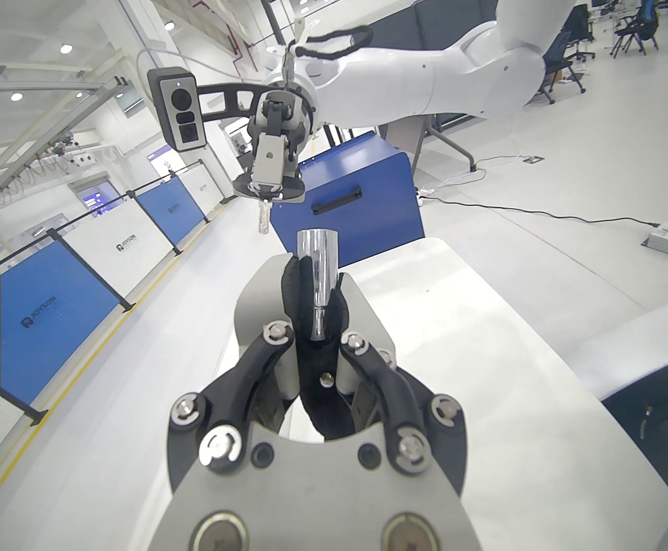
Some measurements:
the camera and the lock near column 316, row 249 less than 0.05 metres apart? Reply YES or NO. NO
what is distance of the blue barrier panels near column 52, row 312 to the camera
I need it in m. Approximately 2.27 metres
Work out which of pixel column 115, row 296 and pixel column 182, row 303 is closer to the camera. Pixel column 182, row 303
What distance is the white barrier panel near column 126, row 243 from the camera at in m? Approximately 3.30 metres
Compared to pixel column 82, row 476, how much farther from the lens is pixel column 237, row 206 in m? Approximately 4.02 metres
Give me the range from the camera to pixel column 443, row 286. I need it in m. Approximately 0.50 metres
